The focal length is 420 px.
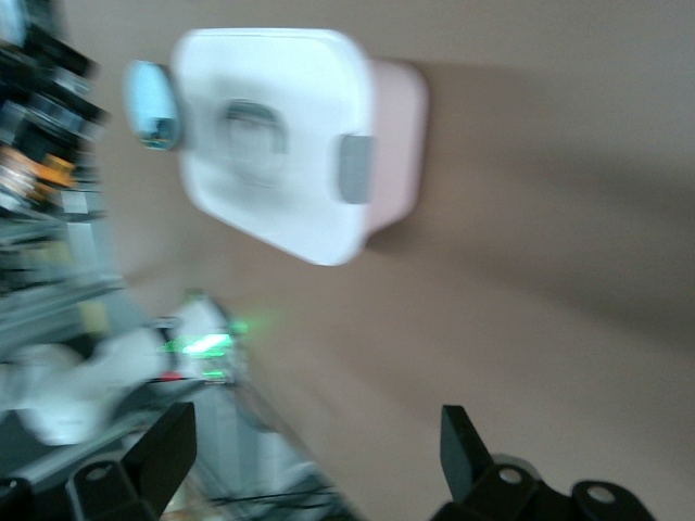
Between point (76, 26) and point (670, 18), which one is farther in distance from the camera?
point (76, 26)

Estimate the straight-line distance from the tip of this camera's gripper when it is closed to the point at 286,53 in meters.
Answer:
0.365

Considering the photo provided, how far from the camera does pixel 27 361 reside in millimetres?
762

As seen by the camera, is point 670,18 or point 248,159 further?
point 248,159

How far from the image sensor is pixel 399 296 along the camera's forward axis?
60.6 centimetres

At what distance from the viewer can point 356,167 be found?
398 mm

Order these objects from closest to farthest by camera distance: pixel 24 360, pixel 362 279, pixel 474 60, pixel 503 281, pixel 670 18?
pixel 670 18 < pixel 474 60 < pixel 503 281 < pixel 362 279 < pixel 24 360

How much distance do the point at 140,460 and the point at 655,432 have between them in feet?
1.647

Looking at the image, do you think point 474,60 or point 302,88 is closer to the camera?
point 302,88

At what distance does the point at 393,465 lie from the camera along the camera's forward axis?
719 millimetres

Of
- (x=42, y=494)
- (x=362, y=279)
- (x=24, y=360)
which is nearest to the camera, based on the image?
(x=42, y=494)

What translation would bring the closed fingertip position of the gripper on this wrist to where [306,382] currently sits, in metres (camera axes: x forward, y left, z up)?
(0.658, 0.074, -0.176)

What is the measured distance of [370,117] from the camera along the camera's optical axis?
0.390 metres

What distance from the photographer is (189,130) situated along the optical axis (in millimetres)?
560

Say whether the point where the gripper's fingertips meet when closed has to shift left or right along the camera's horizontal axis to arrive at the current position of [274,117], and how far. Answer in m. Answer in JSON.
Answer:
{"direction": "left", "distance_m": 0.070}

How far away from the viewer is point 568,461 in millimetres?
502

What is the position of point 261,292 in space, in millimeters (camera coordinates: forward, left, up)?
(839, 178, -60)

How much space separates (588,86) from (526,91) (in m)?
0.056

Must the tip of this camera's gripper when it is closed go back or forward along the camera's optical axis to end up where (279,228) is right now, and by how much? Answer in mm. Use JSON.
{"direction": "forward", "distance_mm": 325}

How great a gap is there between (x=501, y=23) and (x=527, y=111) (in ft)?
0.299

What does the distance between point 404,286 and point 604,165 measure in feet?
0.943

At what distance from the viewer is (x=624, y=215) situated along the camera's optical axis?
394 mm

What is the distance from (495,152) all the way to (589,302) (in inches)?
7.37

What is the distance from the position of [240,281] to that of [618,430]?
0.689 metres

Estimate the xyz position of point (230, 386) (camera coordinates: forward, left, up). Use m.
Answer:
(1.052, 0.300, -0.313)

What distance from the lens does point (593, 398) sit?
462 millimetres

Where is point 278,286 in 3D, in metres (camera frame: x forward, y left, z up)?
(0.792, 0.135, -0.045)
